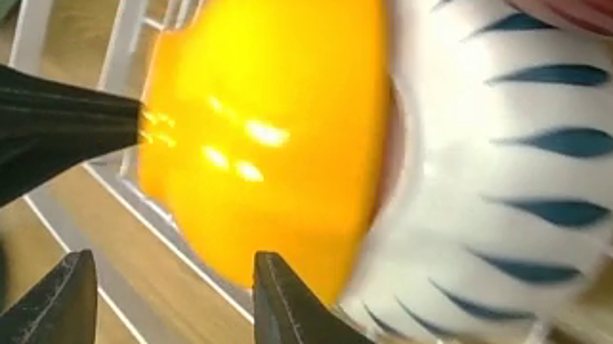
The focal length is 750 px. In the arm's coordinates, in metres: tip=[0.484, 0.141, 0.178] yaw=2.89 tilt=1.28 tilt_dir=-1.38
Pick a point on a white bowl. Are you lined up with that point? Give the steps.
White bowl: pixel (501, 215)
Going straight down, the gripper lands at: (413, 273)
Gap right in the picture ≈ 0.023 m
Gap up in the picture ≈ 0.013 m
Picture right, in the arm's axes = (cos(yaw), sin(yaw)) = (cos(2.89), sin(2.89)) = (-0.969, 0.249)
Picture up, in the arm's axes = (-sin(yaw), cos(yaw)) = (-0.249, -0.969)
Move = gap right × picture right + gap up × picture up = 0.023 × (-0.969, 0.249) + 0.013 × (-0.249, -0.969) = (-0.026, -0.007) m
Target = tip + move = (0.484, 0.141) + (-0.026, -0.007) = (0.458, 0.134) m
Distance to move = √((-0.026)² + (-0.007)²) = 0.027 m
Lined up (within 0.02 m)? 0.027 ≥ 0.02, so no
